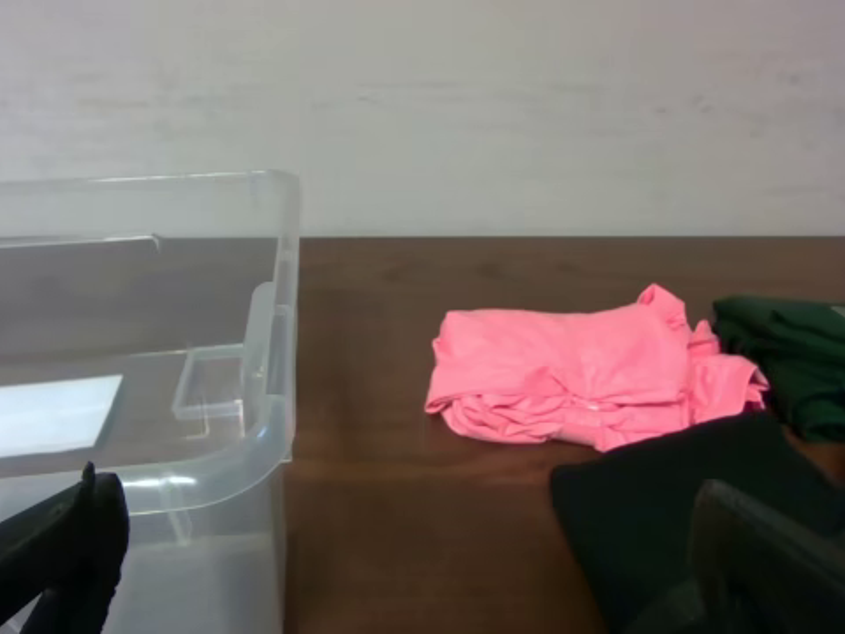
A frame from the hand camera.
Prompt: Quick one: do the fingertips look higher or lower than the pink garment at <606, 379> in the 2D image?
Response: lower

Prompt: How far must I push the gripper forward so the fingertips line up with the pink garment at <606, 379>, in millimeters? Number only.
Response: 229

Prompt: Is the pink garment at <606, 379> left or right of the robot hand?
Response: right

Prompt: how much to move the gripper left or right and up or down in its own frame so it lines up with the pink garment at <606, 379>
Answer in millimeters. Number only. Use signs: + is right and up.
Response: (120, -109)

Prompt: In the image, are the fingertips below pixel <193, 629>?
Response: no

